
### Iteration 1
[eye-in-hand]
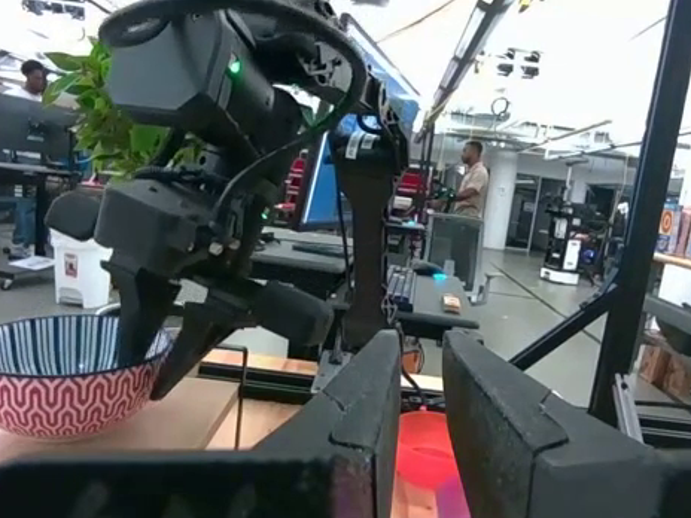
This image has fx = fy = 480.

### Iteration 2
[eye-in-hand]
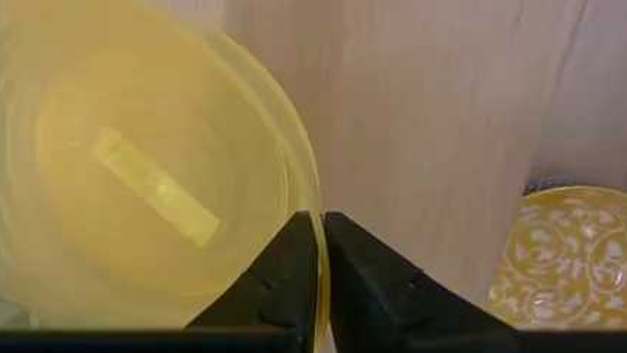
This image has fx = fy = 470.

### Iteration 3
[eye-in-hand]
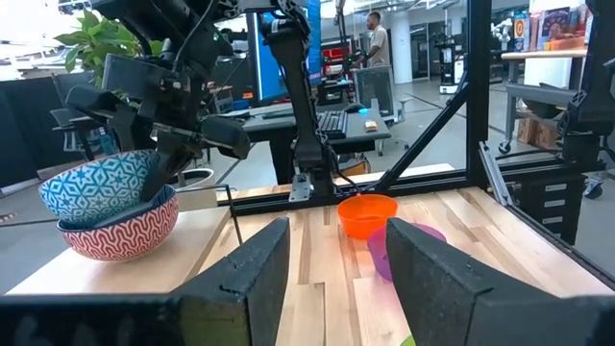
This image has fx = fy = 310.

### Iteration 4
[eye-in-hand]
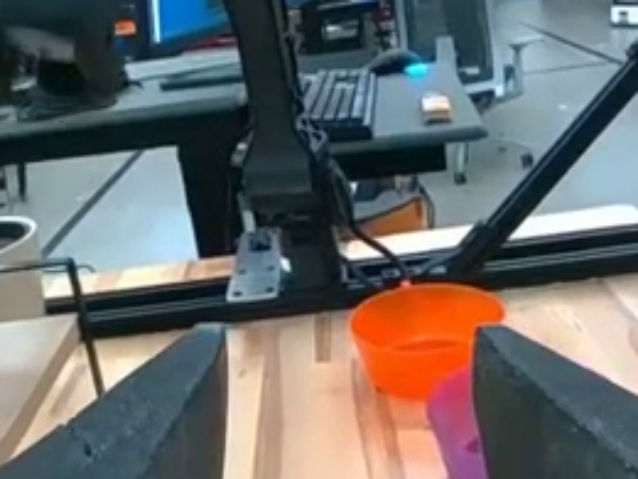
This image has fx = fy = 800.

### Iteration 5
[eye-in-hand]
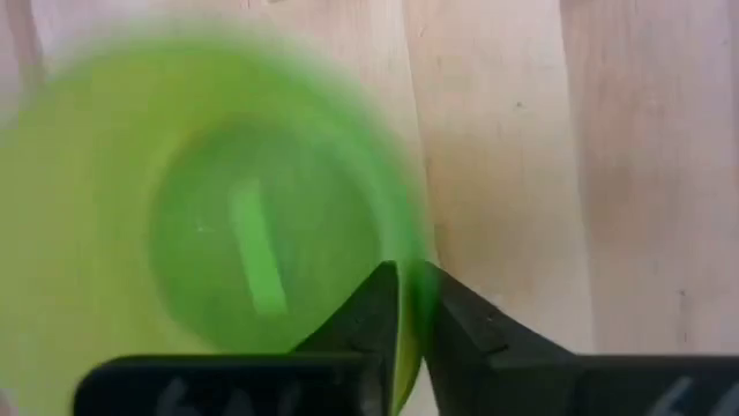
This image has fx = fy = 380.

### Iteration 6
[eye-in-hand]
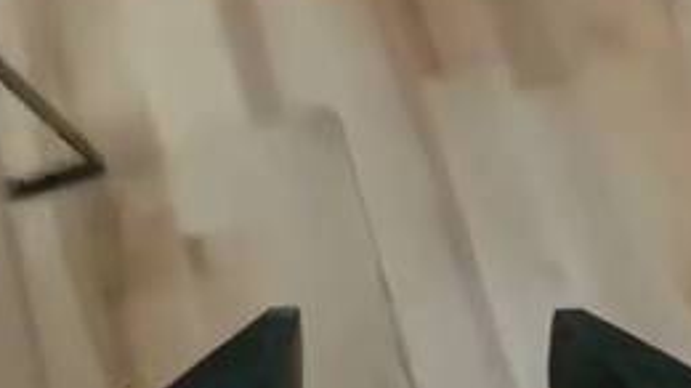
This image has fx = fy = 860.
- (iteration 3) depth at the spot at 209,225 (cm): 40.5
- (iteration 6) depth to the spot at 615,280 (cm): 40.2
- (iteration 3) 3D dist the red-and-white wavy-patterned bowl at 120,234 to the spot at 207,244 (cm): 8.9
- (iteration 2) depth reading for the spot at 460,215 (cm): 16.5
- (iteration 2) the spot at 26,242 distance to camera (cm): 14.3
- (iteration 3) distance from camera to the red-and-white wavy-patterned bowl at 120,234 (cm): 30.8
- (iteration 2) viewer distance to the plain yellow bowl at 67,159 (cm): 13.9
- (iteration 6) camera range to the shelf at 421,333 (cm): 39.9
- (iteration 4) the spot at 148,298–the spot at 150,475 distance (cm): 76.7
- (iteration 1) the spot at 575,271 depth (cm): 521.2
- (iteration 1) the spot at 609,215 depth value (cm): 511.9
